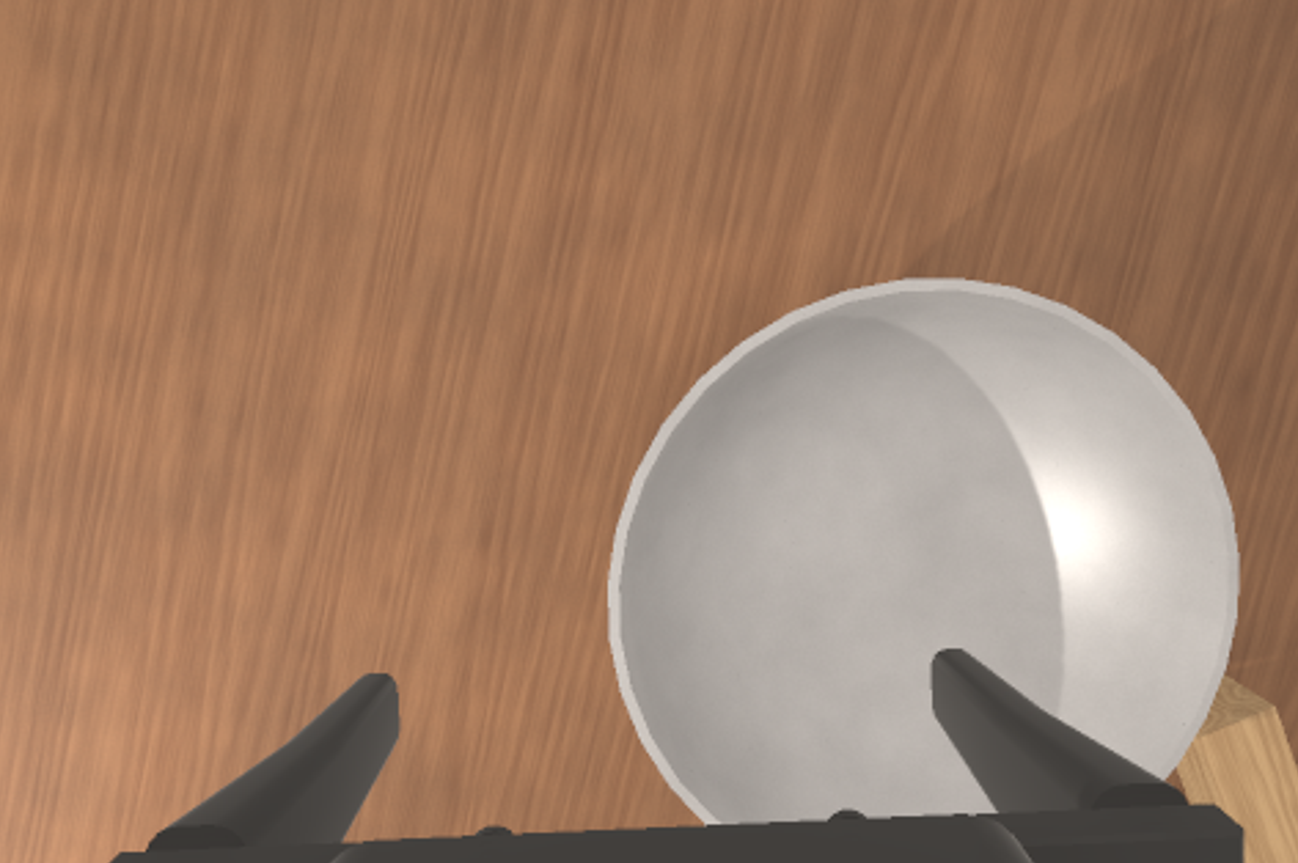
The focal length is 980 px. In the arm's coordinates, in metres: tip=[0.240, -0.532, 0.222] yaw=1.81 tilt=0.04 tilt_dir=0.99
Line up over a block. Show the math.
Block: at (1263, 803)
Where the gripper would land: (646, 519)
Offset right in the image: about 0.196 m
Offset up in the image: about -0.108 m
Image right, in the arm's axes = (cos(yaw), sin(yaw)) = (cos(1.81), sin(1.81)) = (-0.237, 0.972)
Image up, in the arm's axes = (-sin(yaw), cos(yaw)) = (-0.972, -0.237)
Move = offset right * image right + offset up * image up = 0.196 * (-0.237, 0.972) + (-0.108) * (-0.972, -0.237) = (0.059, 0.216) m
New position = tip + move = (0.240, -0.532) + (0.059, 0.216) = (0.299, -0.316) m
Distance to move = sqrt(0.059^2 + 0.216^2) = 0.224 m
Lined up already (within 0.02 m)? 0.224 >= 0.02, so no
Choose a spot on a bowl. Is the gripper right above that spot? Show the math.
Bowl: at (914, 545)
Where the gripper would land: (646, 519)
Offset right in the image: about 0.089 m
Offset up in the image: about -0.024 m
Image right, in the arm's axes = (cos(yaw), sin(yaw)) = (cos(1.81), sin(1.81)) = (-0.237, 0.972)
Image up, in the arm's axes = (-sin(yaw), cos(yaw)) = (-0.972, -0.237)
Move = offset right * image right + offset up * image up = 0.089 * (-0.237, 0.972) + (-0.024) * (-0.972, -0.237) = (0.002, 0.092) m
New position = tip + move = (0.240, -0.532) + (0.002, 0.092) = (0.242, -0.440) m
Distance to move = sqrt(0.002^2 + 0.092^2) = 0.092 m
Lined up (within 0.02 m)? 0.092 >= 0.02, so no
